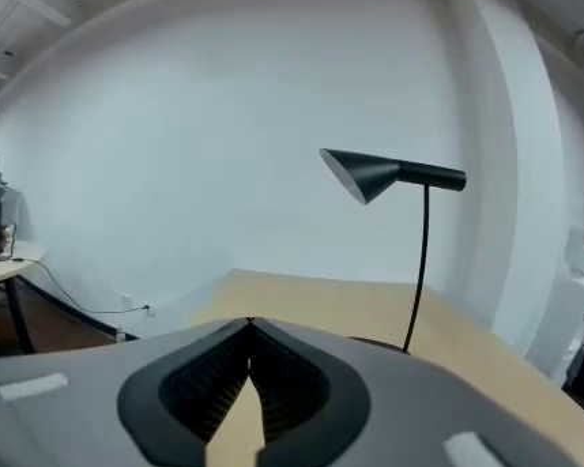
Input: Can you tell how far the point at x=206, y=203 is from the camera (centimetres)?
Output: About 92.1 centimetres.
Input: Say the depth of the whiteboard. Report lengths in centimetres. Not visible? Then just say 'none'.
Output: none
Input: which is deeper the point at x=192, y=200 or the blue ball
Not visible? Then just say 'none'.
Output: none
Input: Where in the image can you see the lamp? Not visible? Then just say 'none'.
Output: x=409, y=173
